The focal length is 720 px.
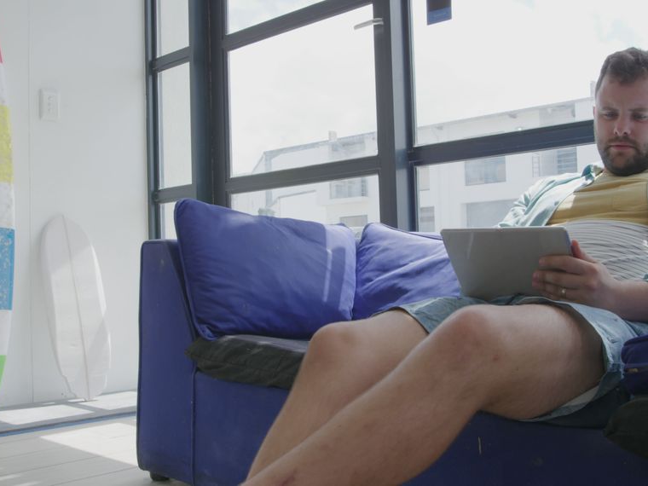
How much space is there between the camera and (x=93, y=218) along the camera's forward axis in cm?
379

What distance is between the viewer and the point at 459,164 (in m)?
2.80

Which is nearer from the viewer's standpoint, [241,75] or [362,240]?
[362,240]

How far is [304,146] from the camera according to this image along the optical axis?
3.45 m

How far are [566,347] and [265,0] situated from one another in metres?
3.01

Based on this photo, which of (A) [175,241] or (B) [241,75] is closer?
(A) [175,241]

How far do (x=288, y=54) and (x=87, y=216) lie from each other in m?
1.34

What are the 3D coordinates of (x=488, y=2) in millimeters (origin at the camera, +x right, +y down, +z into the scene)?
(625, -914, 2740)

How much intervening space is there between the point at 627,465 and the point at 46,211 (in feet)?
10.4

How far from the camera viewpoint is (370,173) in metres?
3.04

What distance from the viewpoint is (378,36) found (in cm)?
298

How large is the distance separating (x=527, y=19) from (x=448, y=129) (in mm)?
492

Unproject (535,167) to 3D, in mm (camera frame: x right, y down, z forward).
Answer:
(758, -270, 2573)

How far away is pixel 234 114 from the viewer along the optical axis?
3811 millimetres

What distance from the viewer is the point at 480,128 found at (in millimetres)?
2731

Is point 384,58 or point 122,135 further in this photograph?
point 122,135

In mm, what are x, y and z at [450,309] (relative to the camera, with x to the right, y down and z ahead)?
(232, 123, 1318)

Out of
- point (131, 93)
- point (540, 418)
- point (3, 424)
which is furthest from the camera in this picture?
point (131, 93)

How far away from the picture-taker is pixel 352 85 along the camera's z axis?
10.5 ft

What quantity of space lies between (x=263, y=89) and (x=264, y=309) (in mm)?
2044

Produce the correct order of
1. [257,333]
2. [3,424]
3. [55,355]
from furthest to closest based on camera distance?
[55,355]
[3,424]
[257,333]

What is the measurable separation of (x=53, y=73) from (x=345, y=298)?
2.42 meters

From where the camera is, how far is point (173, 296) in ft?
6.26
